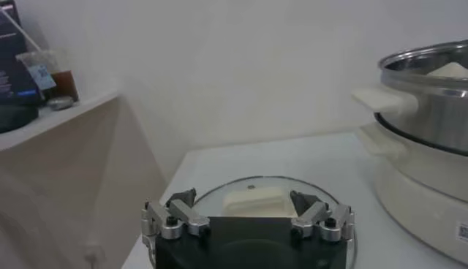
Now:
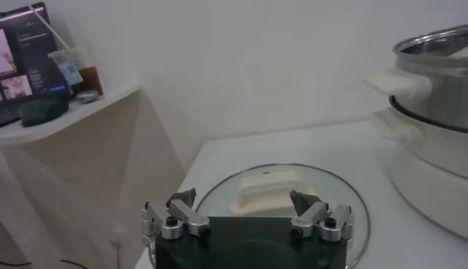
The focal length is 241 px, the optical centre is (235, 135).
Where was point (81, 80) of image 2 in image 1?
[54, 85]
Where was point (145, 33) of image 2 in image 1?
[126, 37]
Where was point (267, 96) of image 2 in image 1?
[251, 105]
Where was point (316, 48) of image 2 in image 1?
[301, 59]
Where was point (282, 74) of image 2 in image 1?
[267, 84]
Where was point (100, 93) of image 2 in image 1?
[75, 100]
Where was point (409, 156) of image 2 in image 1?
[394, 172]
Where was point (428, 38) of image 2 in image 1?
[410, 54]
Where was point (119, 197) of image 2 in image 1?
[95, 209]
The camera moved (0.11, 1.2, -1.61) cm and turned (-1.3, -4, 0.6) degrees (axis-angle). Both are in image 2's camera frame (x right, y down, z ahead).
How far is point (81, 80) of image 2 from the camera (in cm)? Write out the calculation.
In image 1: (54, 85)
Lens distortion: small
Without the rotation = (54, 85) rotated by (1.3, 4, -0.6) degrees = (78, 84)
Disparity in y = 84 - 80 = 4 px, too small to triangulate
Estimated depth ≈ 59.0 cm
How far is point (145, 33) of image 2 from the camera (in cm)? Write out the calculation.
In image 1: (126, 37)
Lens distortion: small
Without the rotation = (126, 37) rotated by (1.3, 4, -0.6) degrees = (144, 35)
Disparity in y = 35 - 33 = 2 px, too small to triangulate
Estimated depth ≈ 63.9 cm
